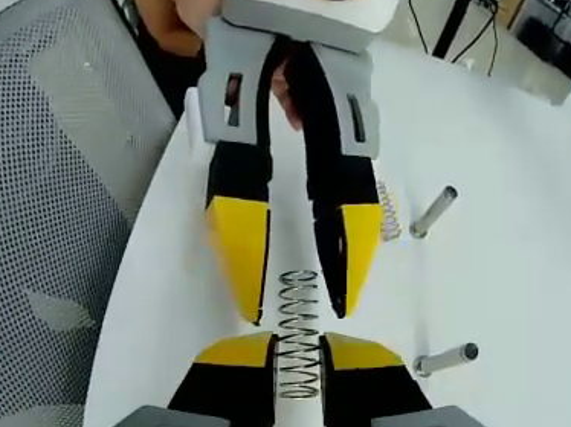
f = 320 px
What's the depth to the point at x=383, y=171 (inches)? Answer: 11.8 inches
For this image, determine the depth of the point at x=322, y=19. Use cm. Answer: 12.0 centimeters
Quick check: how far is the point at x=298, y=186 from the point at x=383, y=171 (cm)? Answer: 9.0 centimeters
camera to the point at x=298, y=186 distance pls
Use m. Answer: 0.274 meters
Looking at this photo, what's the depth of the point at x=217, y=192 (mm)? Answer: 118 millimeters
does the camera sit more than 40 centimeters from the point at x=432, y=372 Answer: Nope
